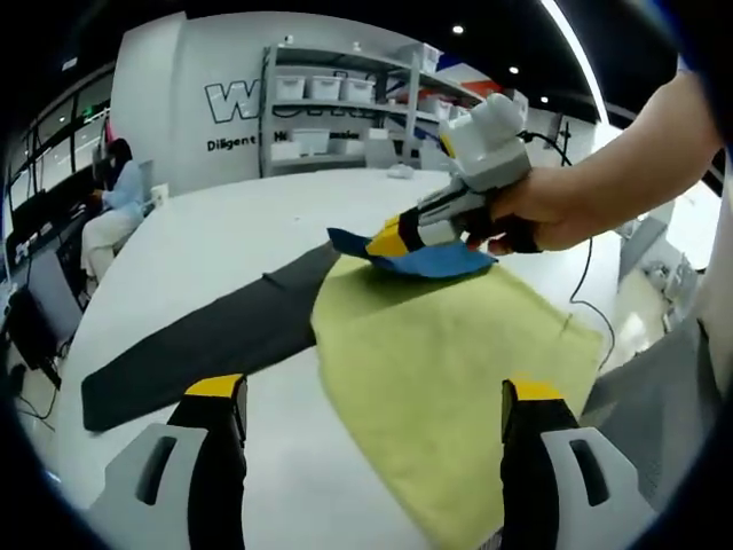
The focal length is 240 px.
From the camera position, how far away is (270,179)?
3.018 ft

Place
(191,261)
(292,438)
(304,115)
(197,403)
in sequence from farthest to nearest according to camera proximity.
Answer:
(304,115) → (191,261) → (292,438) → (197,403)

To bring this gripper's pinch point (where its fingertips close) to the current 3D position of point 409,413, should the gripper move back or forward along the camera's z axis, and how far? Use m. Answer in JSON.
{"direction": "forward", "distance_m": 0.056}

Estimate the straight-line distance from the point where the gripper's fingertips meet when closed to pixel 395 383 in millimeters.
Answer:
99

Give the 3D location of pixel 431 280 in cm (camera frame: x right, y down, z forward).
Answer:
(8.8, 0.9, 34.9)

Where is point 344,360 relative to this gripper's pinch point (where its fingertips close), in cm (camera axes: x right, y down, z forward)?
(-2.3, 3.2, 9.8)

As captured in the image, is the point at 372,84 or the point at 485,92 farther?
the point at 485,92

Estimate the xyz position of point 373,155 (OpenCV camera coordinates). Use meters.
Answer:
(0.026, -1.159, 2.176)

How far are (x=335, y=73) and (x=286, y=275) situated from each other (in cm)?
293.5

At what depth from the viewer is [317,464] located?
13.6cm

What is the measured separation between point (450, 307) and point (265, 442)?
0.261 meters

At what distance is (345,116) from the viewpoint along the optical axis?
8.073ft

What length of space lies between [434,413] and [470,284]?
0.221 m

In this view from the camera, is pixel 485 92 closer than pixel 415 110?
No

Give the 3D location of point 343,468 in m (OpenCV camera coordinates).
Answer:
(-0.021, 0.142, 0.136)

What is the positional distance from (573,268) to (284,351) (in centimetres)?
62.9

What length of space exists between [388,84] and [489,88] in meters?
2.581

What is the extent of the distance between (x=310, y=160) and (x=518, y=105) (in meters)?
4.667

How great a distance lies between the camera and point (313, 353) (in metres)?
0.227

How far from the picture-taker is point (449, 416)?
177 mm

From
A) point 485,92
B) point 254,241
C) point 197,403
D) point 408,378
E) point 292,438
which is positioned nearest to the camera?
point 197,403

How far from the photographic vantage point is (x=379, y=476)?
13.2 centimetres

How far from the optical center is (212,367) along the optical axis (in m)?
0.190

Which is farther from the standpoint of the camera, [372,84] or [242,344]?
[372,84]

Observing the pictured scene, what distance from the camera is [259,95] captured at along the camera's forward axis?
1.831 meters

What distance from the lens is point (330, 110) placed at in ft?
7.655

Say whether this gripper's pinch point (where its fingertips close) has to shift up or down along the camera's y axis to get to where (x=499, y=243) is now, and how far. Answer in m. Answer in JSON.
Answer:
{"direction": "up", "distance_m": 0.082}
